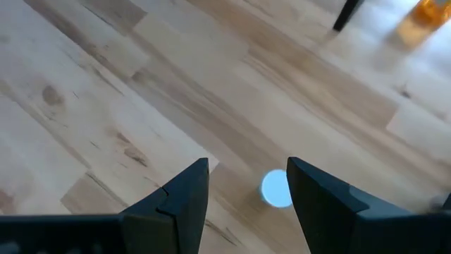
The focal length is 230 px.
Figure out the three-component gripper-frame offset to the orange bottle @ (431, 13). [cm] Right by 23.2 centimeters, then up by 8.9 centimeters, then forward by 20.8 centimeters
